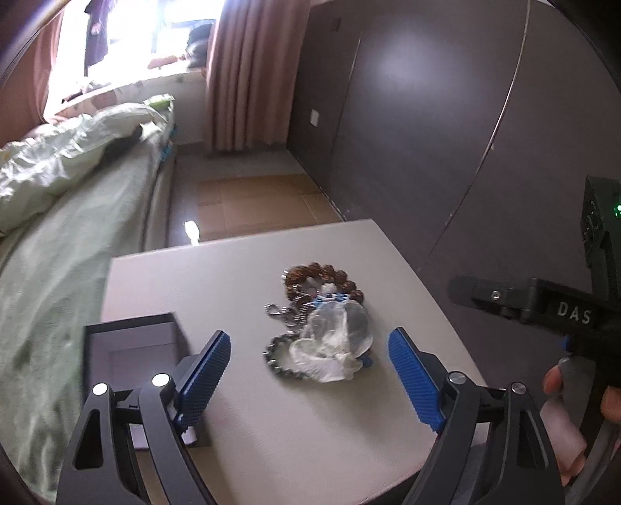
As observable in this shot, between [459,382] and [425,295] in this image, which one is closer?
[459,382]

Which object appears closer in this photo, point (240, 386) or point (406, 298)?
point (240, 386)

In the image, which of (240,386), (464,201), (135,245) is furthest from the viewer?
(464,201)

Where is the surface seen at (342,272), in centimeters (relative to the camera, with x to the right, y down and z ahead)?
(4.1, 0.8, 30.6)

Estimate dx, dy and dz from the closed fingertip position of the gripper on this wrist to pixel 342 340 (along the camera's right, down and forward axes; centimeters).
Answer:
(2.9, 3.3, 7.9)

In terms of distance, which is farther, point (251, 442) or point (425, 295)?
point (425, 295)

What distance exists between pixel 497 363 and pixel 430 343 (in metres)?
0.485

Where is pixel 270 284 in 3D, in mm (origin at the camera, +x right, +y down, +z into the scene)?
(-50, 23, 295)

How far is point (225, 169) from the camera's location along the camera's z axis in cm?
135.9

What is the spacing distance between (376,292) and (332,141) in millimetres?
1045

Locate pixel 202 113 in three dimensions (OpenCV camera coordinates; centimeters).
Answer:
(-74.3, -104.0, 125.8)

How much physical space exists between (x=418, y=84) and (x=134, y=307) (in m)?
0.917

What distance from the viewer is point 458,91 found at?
0.438 meters

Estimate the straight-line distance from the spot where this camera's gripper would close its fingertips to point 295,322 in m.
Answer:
0.140

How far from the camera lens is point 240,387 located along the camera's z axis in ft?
0.670

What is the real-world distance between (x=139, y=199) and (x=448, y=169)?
828 millimetres

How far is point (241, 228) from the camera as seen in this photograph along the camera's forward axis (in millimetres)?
1015

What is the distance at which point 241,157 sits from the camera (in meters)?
1.495

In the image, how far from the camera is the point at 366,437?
0.184 meters

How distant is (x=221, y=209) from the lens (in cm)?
108.1

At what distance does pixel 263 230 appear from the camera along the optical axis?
1031mm

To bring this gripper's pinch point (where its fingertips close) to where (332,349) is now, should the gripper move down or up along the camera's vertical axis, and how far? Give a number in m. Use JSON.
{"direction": "down", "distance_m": 0.045}

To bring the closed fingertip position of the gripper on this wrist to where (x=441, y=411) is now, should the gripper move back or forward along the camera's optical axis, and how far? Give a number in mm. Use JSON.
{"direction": "back", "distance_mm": 73}

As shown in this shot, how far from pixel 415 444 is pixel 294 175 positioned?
57.88 inches

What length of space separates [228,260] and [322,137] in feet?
3.750

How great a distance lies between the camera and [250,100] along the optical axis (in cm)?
123.8

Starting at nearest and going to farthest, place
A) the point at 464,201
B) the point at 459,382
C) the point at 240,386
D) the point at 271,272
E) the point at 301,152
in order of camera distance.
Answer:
the point at 459,382 → the point at 240,386 → the point at 271,272 → the point at 464,201 → the point at 301,152
